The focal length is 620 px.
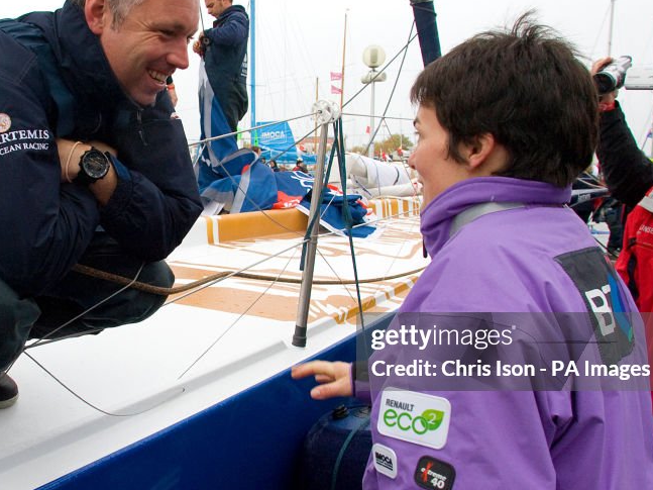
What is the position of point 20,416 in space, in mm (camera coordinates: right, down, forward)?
(-723, 407, 1391)

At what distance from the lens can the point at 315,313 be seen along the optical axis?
252 centimetres

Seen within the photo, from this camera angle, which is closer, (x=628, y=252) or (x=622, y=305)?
(x=622, y=305)

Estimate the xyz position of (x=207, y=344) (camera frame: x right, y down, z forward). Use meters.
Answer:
(-0.40, 0.33, 2.05)

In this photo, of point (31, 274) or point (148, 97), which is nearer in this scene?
point (31, 274)

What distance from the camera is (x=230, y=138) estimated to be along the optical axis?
4.75 meters

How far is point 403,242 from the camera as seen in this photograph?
184 inches

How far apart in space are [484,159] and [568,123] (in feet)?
0.46

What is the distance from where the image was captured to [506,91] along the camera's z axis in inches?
40.6

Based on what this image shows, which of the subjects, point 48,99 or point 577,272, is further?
point 48,99

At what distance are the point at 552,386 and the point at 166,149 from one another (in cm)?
99

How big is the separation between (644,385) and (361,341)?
1.31 m

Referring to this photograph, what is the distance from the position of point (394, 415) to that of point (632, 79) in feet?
7.73

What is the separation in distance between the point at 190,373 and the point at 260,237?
244cm

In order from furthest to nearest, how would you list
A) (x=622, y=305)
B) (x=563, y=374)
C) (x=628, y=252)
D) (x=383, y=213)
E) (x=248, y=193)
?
(x=383, y=213)
(x=248, y=193)
(x=628, y=252)
(x=622, y=305)
(x=563, y=374)

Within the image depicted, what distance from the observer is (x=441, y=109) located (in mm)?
1077

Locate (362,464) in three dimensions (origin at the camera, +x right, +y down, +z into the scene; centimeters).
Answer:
(10, 63, 180)

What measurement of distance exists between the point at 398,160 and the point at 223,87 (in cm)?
628

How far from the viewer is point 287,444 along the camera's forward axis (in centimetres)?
193

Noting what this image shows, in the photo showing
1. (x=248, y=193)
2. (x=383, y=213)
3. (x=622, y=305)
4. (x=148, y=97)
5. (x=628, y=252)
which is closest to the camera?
(x=622, y=305)

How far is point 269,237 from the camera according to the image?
4.20 meters

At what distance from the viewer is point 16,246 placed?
40.7 inches

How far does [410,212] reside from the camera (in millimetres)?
6415
